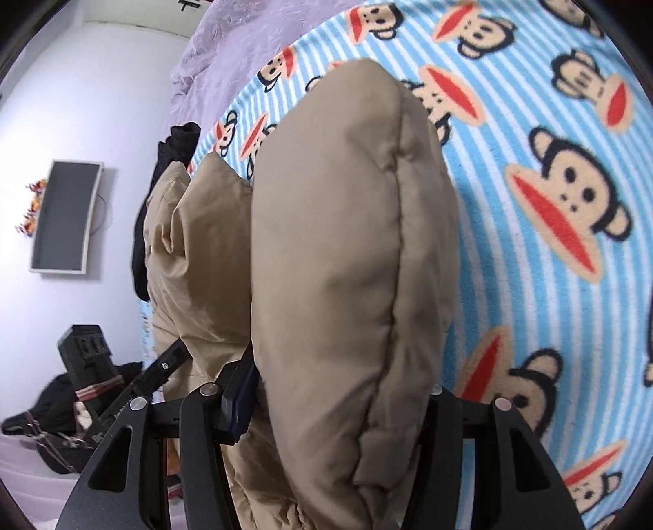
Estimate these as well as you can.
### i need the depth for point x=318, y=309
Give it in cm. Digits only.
6.2

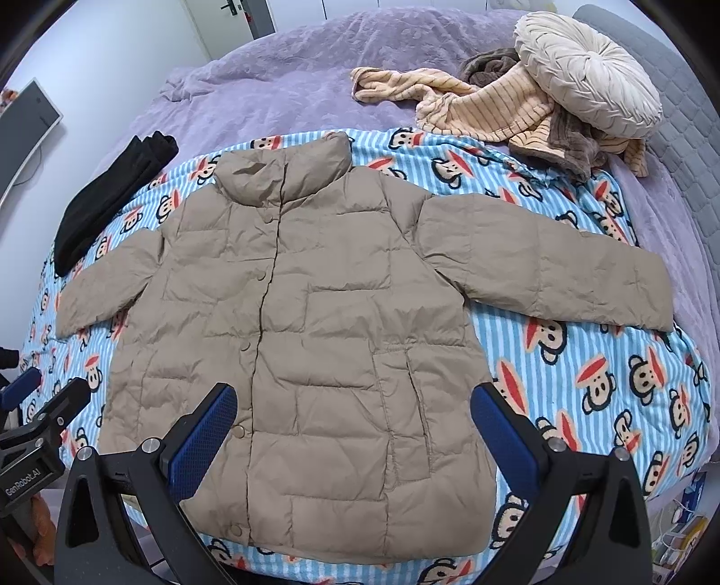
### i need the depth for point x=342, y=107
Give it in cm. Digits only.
53.7

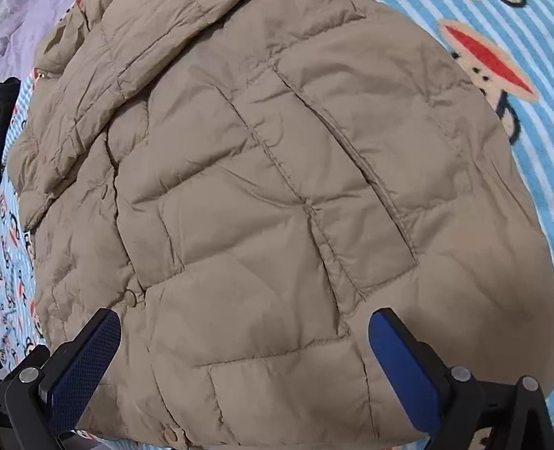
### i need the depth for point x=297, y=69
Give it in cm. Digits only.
16.6

